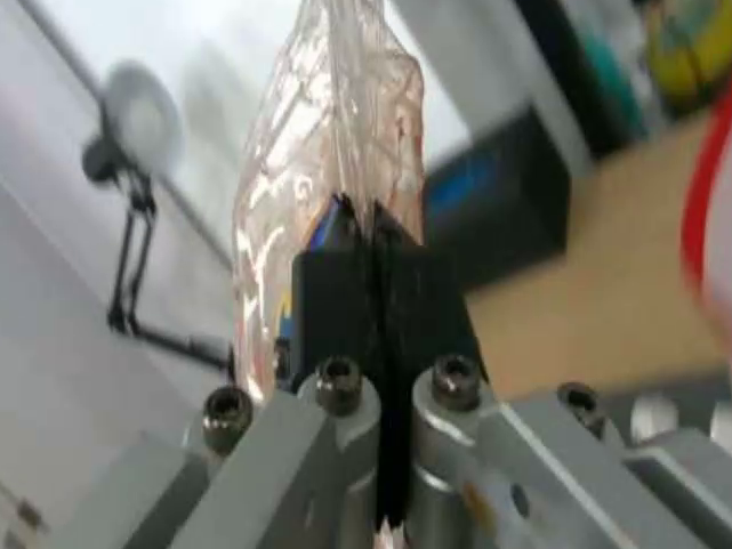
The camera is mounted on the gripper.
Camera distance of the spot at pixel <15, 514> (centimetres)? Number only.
96.9

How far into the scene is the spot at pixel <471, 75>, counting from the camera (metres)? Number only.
0.768

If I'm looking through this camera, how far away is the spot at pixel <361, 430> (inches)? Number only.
3.6

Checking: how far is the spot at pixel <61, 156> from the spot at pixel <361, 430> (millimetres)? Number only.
1147

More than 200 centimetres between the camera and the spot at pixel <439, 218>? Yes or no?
no

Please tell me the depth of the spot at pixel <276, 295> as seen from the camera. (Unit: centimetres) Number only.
16.2

